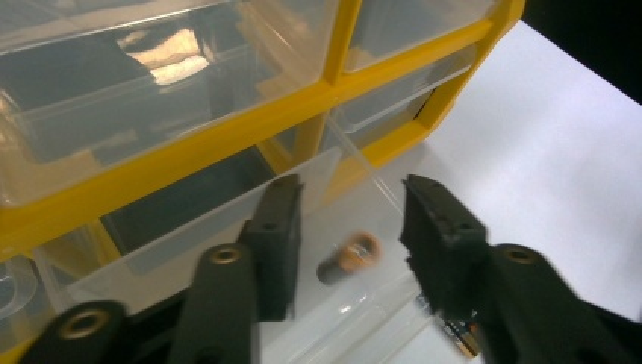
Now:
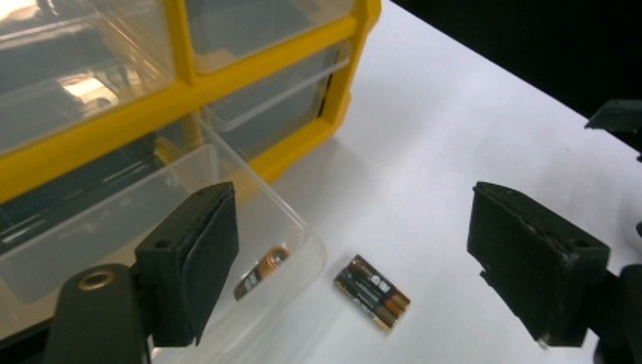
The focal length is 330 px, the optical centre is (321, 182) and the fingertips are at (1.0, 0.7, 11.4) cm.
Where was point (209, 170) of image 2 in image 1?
[327, 170]
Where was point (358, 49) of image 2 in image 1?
[483, 54]
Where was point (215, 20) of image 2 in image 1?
[374, 18]
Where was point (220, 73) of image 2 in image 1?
[360, 73]
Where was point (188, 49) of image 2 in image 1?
[345, 46]
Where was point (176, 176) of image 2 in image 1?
[301, 176]
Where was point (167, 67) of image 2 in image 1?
[315, 64]
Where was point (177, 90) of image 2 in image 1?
[319, 89]
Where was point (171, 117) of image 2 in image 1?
[305, 117]
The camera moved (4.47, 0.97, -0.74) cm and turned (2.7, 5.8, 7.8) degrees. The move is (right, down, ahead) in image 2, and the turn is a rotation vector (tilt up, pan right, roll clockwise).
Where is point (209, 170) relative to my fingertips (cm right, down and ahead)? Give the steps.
Match in image 1: (327, 170)
Lens distortion: small
Without the rotation = (327, 170) rotated by (-2.7, -5.8, -7.8) degrees = (293, 187)
Shift in x = 293 − 209 = 84 px
Pixels from centre = 293 − 321 = -28 px
Depth = (focal length × move right − pixels from centre × move ahead) ÷ shift = (330 × 4.47 − (-28) × (-0.74)) ÷ 84 = (1475.1 − 20.72) ÷ 84 = 1454.38 ÷ 84 = 17.3 cm
Right of the camera = (x − centre x) × depth ÷ focal length = (209 − 321) × 17.3 ÷ 330 = -5.9 cm
Down from the camera = (y − centre y) × depth ÷ focal length = (170 − 182) × 17.3 ÷ 330 = -0.6 cm
From the fingertips = (right, down, depth) − fingertips = (-5.9, -0.6, 17.3) − (1.0, 0.7, 11.4) = (-6.9, -1.3, 5.9) cm
Between the fingers? no
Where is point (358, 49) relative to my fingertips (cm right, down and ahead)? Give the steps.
Match in image 1: (483, 54)
Lens distortion: small
Without the rotation = (483, 54) rotated by (-2.7, -5.8, -7.8) degrees = (425, 59)
Shift in x = 425 − 358 = 67 px
Pixels from centre = 425 − 321 = 104 px
Depth = (focal length × move right − pixels from centre × move ahead) ÷ shift = (330 × 4.47 − 104 × (-0.74)) ÷ 67 = (1475.1 − (-76.96)) ÷ 67 = 1552.06 ÷ 67 = 23.2 cm
Right of the camera = (x − centre x) × depth ÷ focal length = (358 − 321) × 23.2 ÷ 330 = 2.6 cm
Down from the camera = (y − centre y) × depth ÷ focal length = (49 − 182) × 23.2 ÷ 330 = -9.4 cm
From the fingertips = (right, down, depth) − fingertips = (2.6, -9.4, 23.2) − (1.0, 0.7, 11.4) = (1.6, -10.1, 11.8) cm
Between the fingers? no
